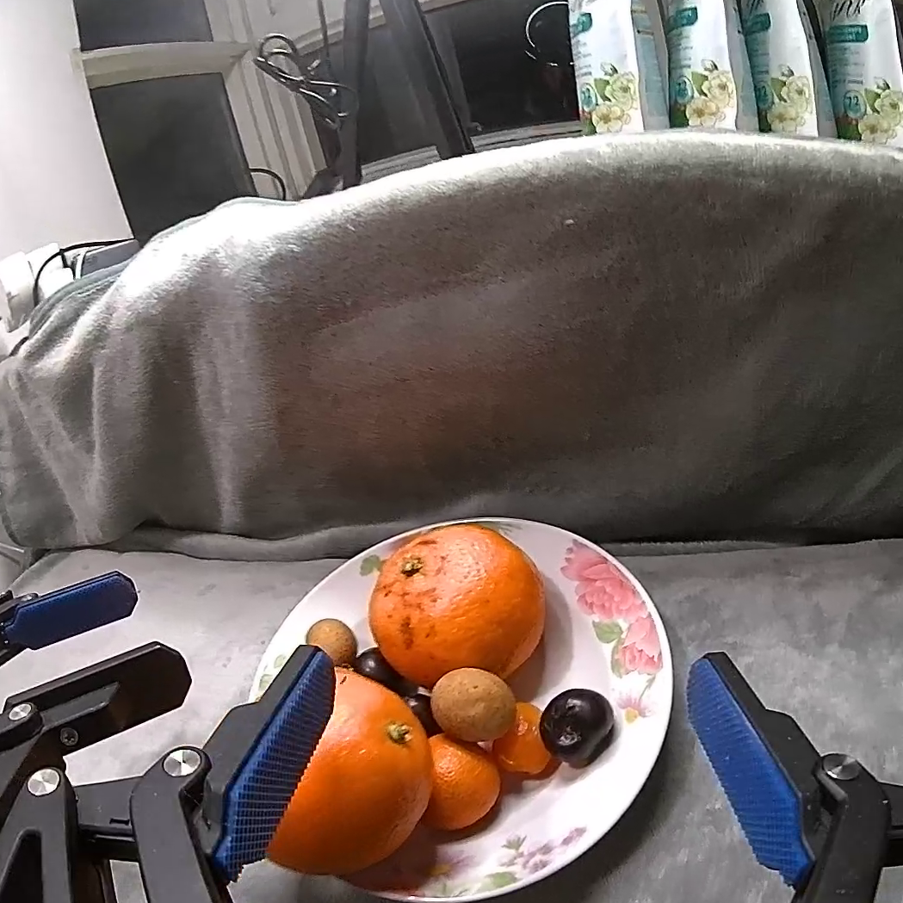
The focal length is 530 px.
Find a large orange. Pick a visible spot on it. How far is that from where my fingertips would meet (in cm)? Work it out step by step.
Where the fingertips would meet: pixel (511, 661), depth ≈ 12.9 cm
Large orange: pixel (458, 595), depth ≈ 19.2 cm
Ahead = object depth - fingertip depth = 19.2 - 12.9 = 6.3 cm
Right of the fingertips ≈ -1.9 cm
Down from the fingertips ≈ -0.7 cm
Straight-line distance = √(ahead² + right² + down²) = √(6.3² + (-1.9)² + (-0.7)²) = 6.6 cm
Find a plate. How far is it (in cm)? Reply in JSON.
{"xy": [606, 638], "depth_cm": 21.1}
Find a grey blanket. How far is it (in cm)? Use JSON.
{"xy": [673, 335], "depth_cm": 19.7}
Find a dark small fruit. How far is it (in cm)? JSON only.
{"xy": [578, 719], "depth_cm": 17.0}
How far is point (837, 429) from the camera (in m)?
0.205
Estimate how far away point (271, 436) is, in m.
0.260
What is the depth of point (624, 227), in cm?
17.3
